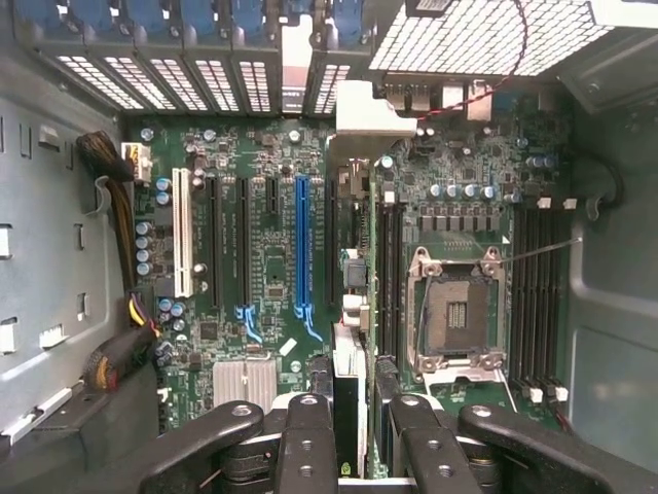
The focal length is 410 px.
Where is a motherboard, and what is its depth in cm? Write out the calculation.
Pixel: (257, 236)
Opposite edges: (137, 275), (512, 249)
Size in pixels = √((512 - 137)² + (275 - 249)²) = 376 px
True size ≈ 27.2 cm
Distance from the camera = focal length × true size / size in pixels = 410 × 27.2 / 376 = 29.7 cm
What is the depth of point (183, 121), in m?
0.277
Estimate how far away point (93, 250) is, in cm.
23.6
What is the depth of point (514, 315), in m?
0.308
